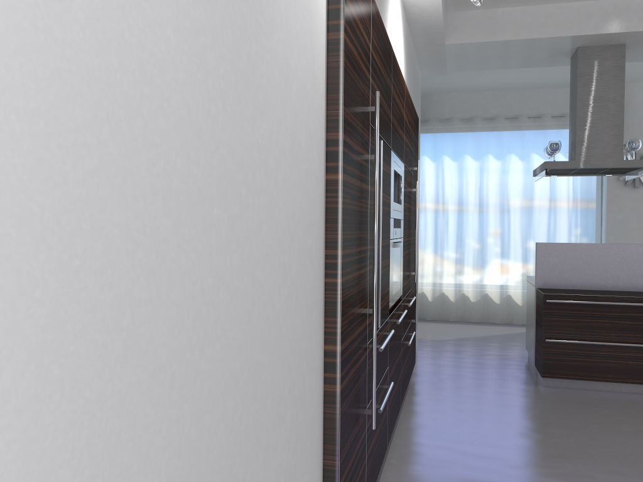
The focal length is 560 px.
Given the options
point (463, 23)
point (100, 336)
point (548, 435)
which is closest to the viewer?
point (100, 336)

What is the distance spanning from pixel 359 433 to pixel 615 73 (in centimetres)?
463

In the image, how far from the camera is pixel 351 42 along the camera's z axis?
2.07 metres

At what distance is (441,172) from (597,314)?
4.07 metres

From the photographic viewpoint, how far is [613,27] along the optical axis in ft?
16.4

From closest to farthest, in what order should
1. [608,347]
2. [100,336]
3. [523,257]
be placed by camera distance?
1. [100,336]
2. [608,347]
3. [523,257]

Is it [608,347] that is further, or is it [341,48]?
[608,347]

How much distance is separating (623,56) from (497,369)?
10.7ft

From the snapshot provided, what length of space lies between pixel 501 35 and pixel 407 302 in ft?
8.88

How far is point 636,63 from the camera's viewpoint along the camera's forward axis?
6892 millimetres

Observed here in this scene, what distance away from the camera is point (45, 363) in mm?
643

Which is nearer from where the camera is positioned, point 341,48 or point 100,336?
point 100,336

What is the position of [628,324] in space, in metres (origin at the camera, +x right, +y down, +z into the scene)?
(2.67, 0.73, 4.84)

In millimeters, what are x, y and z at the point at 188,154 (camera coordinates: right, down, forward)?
(-233, -151, 973)

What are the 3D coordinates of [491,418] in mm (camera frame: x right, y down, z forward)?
(1288, 1340, 4206)

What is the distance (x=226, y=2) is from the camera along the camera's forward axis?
44.2 inches

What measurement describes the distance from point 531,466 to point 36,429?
132 inches

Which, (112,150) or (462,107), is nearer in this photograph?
(112,150)

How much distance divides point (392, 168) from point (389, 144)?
0.19 m

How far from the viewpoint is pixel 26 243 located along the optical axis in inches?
24.1

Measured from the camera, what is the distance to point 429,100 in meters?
8.63

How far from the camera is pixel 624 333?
4852mm

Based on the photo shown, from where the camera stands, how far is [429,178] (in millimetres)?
8575
